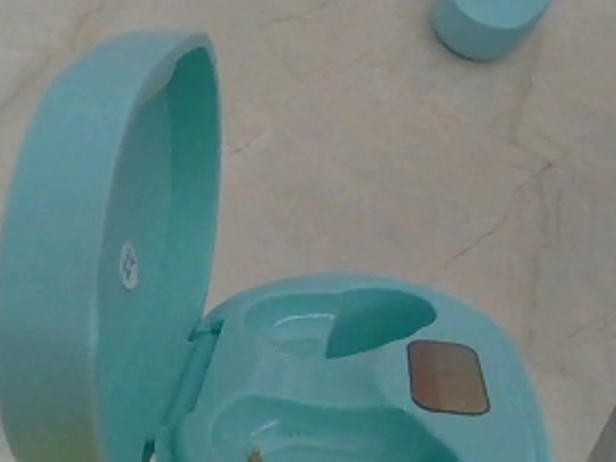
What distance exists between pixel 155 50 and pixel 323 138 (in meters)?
0.239

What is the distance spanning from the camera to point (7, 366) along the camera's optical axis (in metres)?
0.065

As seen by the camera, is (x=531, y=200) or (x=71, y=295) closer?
(x=71, y=295)

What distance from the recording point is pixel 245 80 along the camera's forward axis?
0.324 m

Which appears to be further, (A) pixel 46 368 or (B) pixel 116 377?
(B) pixel 116 377

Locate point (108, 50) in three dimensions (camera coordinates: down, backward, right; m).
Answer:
(-0.017, -0.080, -0.019)

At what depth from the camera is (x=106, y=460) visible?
0.071 metres

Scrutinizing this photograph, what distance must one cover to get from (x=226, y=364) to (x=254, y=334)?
0.012m

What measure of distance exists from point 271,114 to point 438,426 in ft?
0.801

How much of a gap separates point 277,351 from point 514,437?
29 mm

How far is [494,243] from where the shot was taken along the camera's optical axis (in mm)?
313

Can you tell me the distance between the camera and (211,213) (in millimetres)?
114

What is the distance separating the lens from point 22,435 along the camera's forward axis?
68 mm

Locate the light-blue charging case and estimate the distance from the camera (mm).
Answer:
[353,441], 87 mm

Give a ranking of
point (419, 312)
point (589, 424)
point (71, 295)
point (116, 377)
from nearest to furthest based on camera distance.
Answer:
1. point (71, 295)
2. point (116, 377)
3. point (419, 312)
4. point (589, 424)

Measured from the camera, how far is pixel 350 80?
0.337 meters

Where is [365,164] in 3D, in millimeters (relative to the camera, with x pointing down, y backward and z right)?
(-25, -318, 22)

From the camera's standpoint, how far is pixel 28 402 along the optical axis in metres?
0.066
